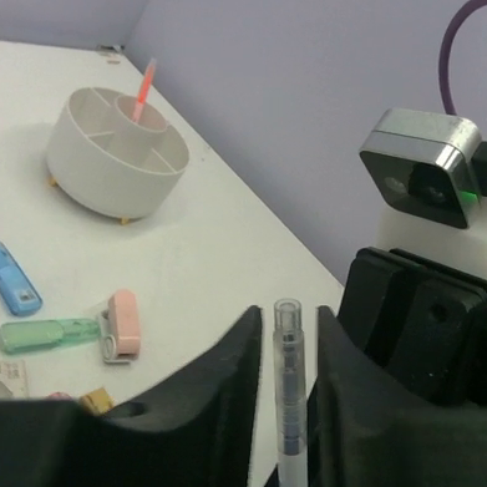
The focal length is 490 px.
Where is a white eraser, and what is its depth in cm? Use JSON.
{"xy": [1, 378], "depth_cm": 36.9}
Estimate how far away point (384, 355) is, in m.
0.198
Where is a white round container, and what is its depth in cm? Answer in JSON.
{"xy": [118, 166], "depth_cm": 50.9}
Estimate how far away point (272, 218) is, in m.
0.825
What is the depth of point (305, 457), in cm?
16.9
